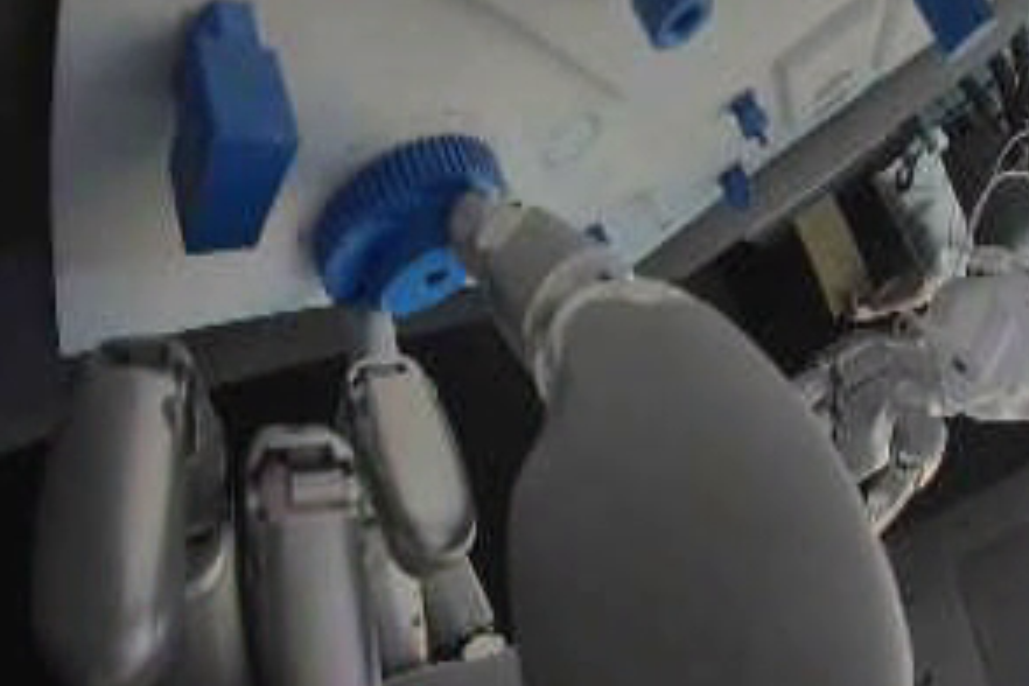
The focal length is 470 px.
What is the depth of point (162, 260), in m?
0.10
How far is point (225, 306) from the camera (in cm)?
13.2
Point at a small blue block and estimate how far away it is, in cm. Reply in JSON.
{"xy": [239, 138], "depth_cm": 5.2}
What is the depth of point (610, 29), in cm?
10.1
